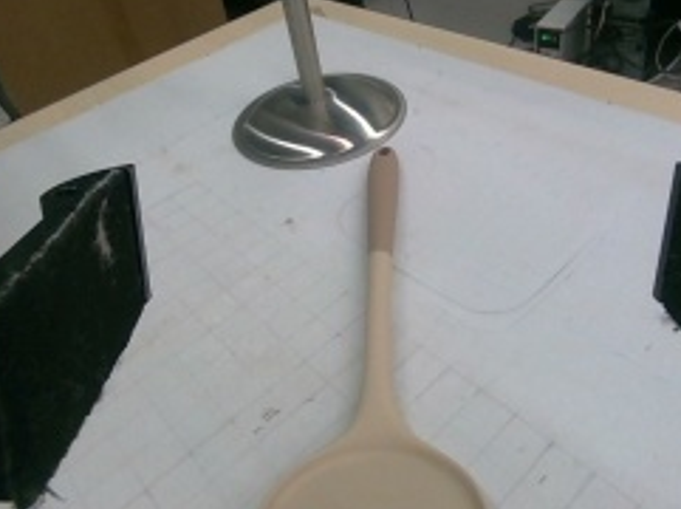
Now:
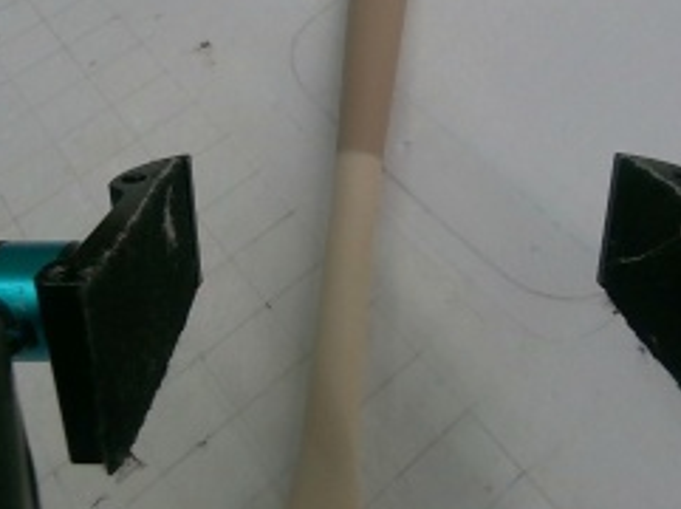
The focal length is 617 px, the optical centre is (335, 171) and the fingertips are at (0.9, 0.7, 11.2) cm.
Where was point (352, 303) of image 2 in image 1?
[383, 324]
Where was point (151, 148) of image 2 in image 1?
[264, 271]
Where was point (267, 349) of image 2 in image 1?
[341, 353]
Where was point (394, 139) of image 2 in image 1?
[398, 253]
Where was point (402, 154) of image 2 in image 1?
[404, 259]
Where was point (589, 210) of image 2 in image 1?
[506, 274]
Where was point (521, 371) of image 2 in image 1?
[475, 347]
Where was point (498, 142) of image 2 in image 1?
[455, 248]
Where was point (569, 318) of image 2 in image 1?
[499, 321]
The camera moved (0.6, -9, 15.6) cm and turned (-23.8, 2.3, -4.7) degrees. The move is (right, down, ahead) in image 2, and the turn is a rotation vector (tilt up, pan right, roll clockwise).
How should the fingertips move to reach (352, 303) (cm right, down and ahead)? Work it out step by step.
Same point in image 1: (383, 324)
Lens distortion: small
With the camera's turn undone = (383, 324) rotated by (23.8, -2.3, 4.7) degrees = (355, 66)
Shift in y = 66 - 303 = -237 px
Pixels from centre = 66 - 171 = -105 px
Depth = (focal length * move down - pixels from centre * move ahead) / shift = (617 * (-9) - (-105) * 15.6) / (-237) = (-5553 - (-1638)) / (-237) = -3915 / (-237) = 16.5 cm
Right of the camera = (x - centre x) * depth / focal length = (352 - 335) * 16.5 / 617 = 0.5 cm
Down from the camera = (y - centre y) * depth / focal length = (303 - 171) * 16.5 / 617 = 3.5 cm
Offset = (right, down, depth) - fingertips = (0.5, 3.5, 16.5) - (0.9, 0.7, 11.2) = (-0.4, 2.8, 5.3) cm
Would the fingertips close on that exact spot? no
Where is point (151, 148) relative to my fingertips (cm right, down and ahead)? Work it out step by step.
Same point in image 1: (264, 271)
Lens distortion: small
With the camera's turn undone = (264, 271) rotated by (23.8, -2.3, 4.7) degrees = (239, 3)
Shift in y = 3 - 148 = -145 px
Pixels from centre = 3 - 171 = -168 px
Depth = (focal length * move down - pixels from centre * move ahead) / shift = (617 * (-9) - (-168) * 15.6) / (-145) = (-5553 - (-2620.8)) / (-145) = -2932.2 / (-145) = 20.2 cm
Right of the camera = (x - centre x) * depth / focal length = (151 - 335) * 20.2 / 617 = -6.0 cm
Down from the camera = (y - centre y) * depth / focal length = (148 - 171) * 20.2 / 617 = -0.8 cm
Offset = (right, down, depth) - fingertips = (-6.0, -0.8, 20.2) - (0.9, 0.7, 11.2) = (-6.9, -1.5, 9.0) cm
Would the fingertips close on that exact spot? no
